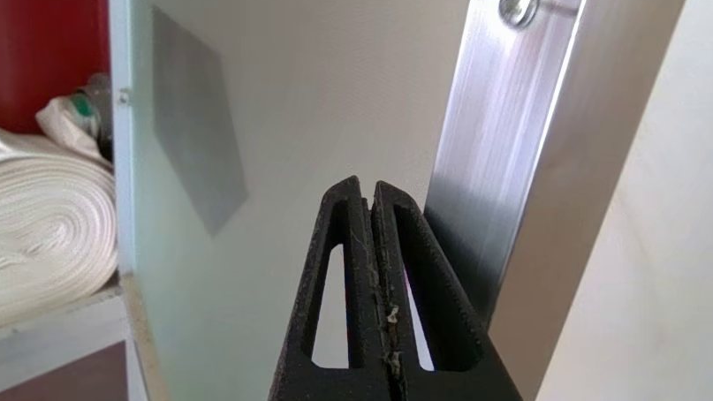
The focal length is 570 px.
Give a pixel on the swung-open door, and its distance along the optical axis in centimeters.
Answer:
(282, 117), 39.5 centimeters

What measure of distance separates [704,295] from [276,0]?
31.8cm

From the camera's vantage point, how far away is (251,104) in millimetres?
426

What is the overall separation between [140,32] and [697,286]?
53.2 cm

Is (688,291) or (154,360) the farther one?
(154,360)

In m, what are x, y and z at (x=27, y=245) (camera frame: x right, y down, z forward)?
(-0.391, 0.054, 0.654)

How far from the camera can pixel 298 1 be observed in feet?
1.195

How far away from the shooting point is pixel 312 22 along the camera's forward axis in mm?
357

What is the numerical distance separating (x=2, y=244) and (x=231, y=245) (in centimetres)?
34.4

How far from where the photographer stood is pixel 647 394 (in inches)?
14.55

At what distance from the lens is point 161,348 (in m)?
0.635

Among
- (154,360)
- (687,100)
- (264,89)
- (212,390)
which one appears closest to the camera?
(687,100)

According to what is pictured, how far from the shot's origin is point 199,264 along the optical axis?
53.4cm

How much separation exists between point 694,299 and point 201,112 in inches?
15.30

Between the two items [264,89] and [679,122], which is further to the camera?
[264,89]

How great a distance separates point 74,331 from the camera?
0.695 metres

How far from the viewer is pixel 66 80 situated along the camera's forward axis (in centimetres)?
74.0

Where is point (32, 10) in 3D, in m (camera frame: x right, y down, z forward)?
(-0.395, -0.232, 0.677)
